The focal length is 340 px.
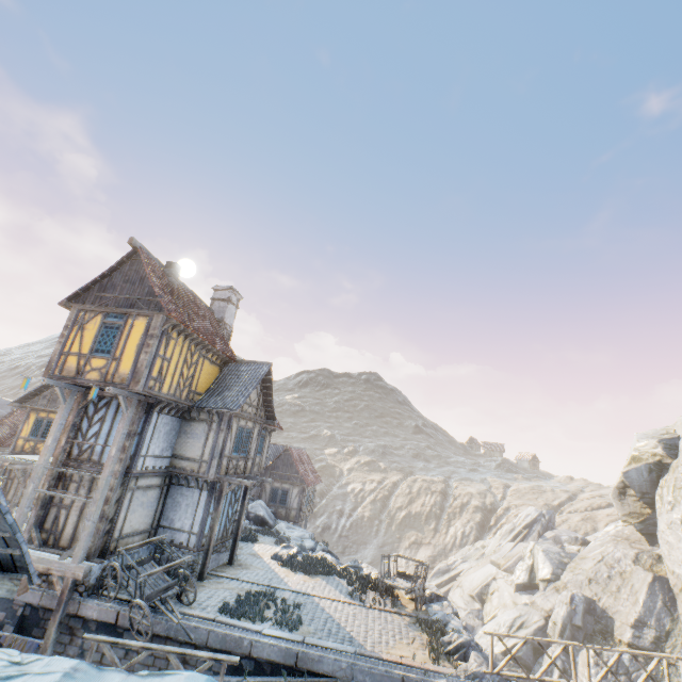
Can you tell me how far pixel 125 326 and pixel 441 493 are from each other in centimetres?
6185

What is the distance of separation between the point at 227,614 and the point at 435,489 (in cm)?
5827

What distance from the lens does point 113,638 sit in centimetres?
757

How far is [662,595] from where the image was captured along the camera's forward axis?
23281mm

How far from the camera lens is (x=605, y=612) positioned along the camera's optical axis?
2522 cm

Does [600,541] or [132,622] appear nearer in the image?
[132,622]

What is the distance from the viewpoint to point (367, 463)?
7631cm

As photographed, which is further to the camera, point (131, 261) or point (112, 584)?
point (131, 261)

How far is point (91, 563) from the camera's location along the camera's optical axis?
12.0 m

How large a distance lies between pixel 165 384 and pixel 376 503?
176ft

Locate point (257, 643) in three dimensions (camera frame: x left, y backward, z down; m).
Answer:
(2.57, -10.46, 9.27)

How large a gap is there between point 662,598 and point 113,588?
3309cm

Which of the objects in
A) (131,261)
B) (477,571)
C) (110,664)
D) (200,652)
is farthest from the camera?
(477,571)

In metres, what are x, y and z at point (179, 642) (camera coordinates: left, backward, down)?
(5.15, -10.88, 9.60)

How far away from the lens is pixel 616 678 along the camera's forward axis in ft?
33.8

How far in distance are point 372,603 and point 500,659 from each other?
1886 centimetres

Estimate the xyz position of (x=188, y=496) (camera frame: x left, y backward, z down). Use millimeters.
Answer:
(7014, -15641, 7112)

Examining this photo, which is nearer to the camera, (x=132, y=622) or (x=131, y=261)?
(x=132, y=622)

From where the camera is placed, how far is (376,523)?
53.7m

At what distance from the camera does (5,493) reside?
2153cm

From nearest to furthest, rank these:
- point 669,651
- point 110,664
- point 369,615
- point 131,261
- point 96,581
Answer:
point 110,664
point 96,581
point 369,615
point 131,261
point 669,651

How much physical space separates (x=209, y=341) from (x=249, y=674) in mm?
12251

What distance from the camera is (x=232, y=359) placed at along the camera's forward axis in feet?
61.8
